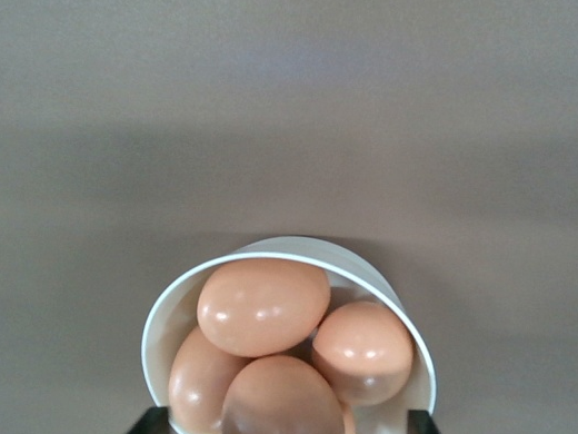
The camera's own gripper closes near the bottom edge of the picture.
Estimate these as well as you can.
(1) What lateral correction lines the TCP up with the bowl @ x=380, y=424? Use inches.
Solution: right 1.5 inches
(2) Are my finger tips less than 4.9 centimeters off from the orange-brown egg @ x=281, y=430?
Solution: yes
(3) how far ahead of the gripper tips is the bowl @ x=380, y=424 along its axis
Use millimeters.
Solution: 21 millimeters
